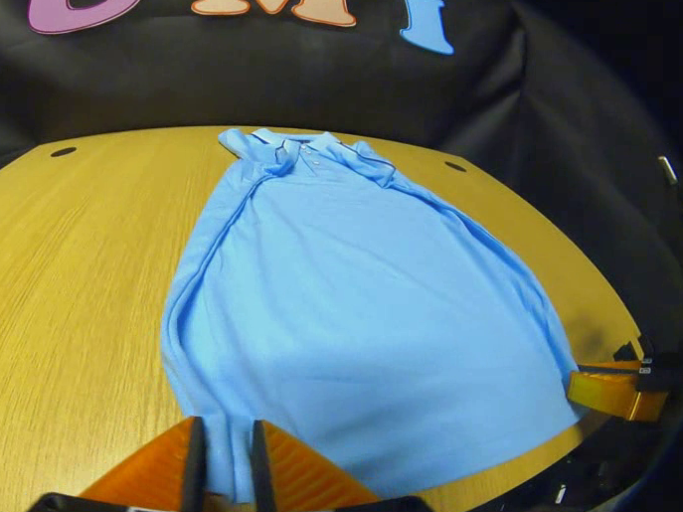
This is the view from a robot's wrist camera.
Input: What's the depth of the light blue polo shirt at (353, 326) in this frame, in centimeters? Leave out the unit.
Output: 20.0
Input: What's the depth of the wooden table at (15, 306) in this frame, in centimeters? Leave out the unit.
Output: 13.2
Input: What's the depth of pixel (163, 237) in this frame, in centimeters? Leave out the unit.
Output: 23.9
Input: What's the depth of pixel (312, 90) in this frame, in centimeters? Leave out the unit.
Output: 61.2
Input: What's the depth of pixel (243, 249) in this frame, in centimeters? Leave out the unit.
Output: 24.3
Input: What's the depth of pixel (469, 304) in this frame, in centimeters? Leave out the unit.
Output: 25.1
